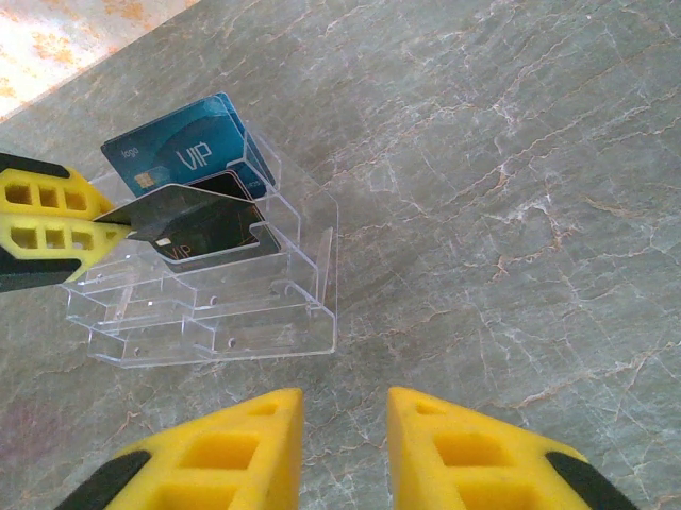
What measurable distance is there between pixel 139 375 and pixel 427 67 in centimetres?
31.8

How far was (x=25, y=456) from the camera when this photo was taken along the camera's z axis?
35.4 cm

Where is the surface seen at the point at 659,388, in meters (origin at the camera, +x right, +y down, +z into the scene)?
(0.135, 0.059, 0.177)

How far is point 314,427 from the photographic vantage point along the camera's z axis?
0.242m

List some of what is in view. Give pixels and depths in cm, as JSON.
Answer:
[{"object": "held card", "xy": [160, 213], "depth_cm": 21.3}, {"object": "black card", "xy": [213, 239], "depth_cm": 23.9}]

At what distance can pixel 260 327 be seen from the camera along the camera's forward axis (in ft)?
0.930

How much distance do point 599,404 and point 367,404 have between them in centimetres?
11.3

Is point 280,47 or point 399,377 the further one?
point 280,47

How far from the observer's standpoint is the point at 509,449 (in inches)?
2.54

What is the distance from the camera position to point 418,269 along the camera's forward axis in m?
0.246

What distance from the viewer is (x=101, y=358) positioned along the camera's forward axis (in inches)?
13.76

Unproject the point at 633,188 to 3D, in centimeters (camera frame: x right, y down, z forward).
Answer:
(14.5, -3.2, 20.7)

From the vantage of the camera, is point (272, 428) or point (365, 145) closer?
point (272, 428)

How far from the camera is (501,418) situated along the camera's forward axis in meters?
0.200

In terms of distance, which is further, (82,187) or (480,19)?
(480,19)

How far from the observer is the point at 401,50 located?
0.312 meters

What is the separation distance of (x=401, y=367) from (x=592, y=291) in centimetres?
10.4

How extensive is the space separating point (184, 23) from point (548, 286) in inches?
19.56
